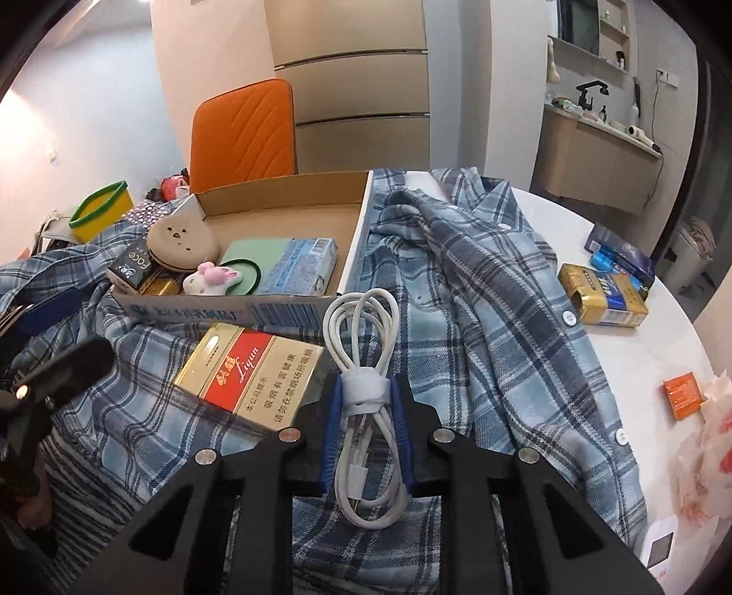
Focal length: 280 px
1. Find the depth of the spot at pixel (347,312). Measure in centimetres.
About 14.9 cm
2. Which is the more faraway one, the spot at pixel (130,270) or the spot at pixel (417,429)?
The spot at pixel (130,270)
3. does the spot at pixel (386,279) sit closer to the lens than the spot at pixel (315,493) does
Nope
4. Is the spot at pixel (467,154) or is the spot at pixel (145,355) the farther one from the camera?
The spot at pixel (467,154)
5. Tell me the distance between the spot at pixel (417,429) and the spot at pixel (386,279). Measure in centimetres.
About 13.8 cm
